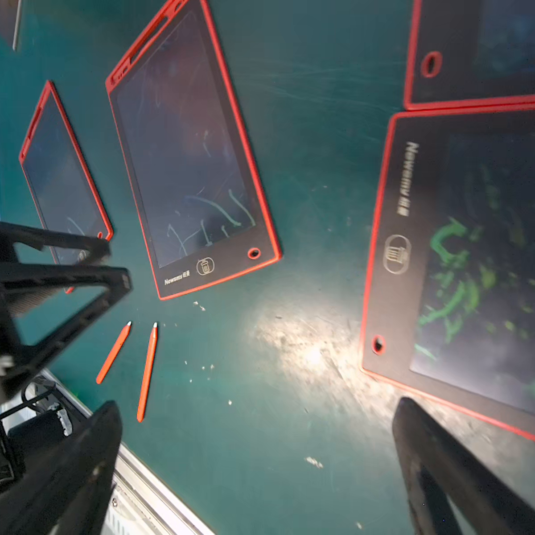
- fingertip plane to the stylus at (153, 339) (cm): 17.6
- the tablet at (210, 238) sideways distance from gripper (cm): left 4.0
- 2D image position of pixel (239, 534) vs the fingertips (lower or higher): lower
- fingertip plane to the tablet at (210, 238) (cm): 17.0
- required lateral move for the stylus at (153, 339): left
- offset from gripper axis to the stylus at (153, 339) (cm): left 10.6, down 12.3
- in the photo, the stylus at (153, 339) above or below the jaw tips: above
